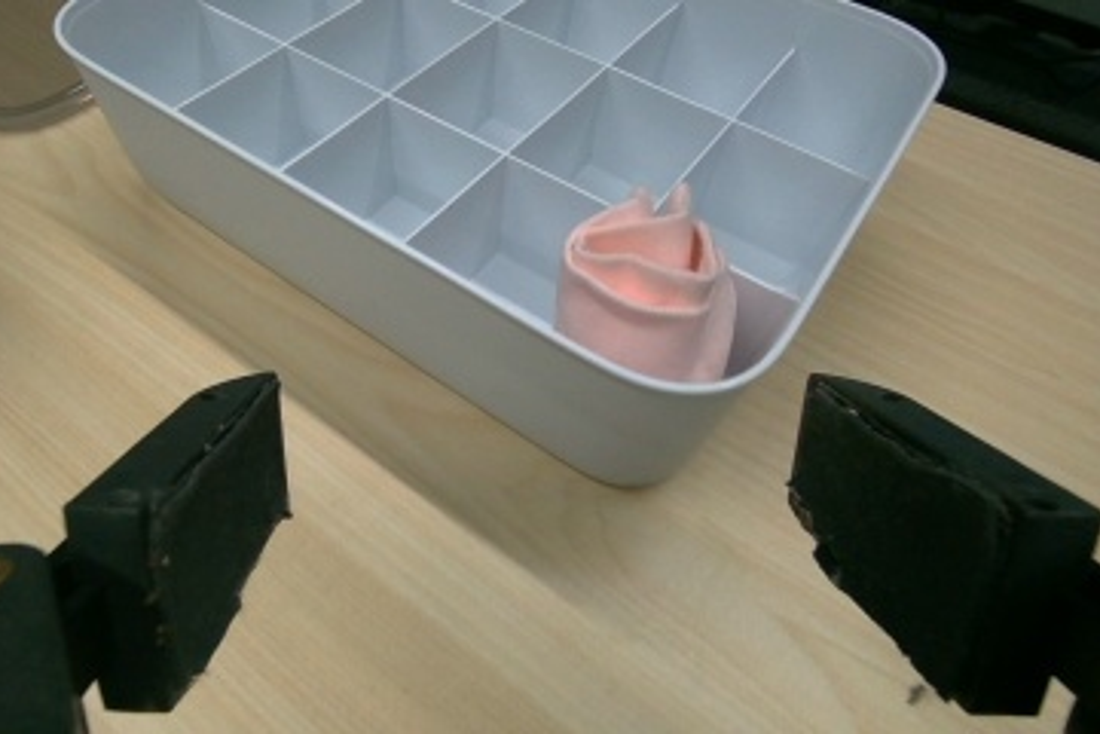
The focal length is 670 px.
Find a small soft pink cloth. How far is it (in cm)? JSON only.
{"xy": [646, 285], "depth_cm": 20.0}
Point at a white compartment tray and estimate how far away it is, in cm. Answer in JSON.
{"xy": [395, 139], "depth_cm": 29.5}
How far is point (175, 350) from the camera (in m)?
0.272
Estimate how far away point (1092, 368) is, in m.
0.282
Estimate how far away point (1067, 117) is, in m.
1.277
